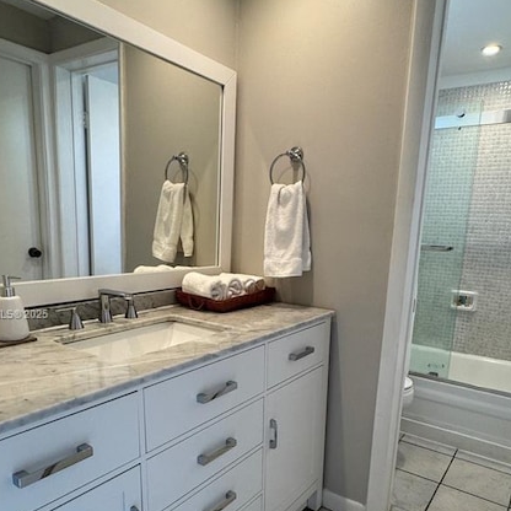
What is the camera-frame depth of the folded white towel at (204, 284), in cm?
168.4
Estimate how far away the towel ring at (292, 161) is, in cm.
175.5
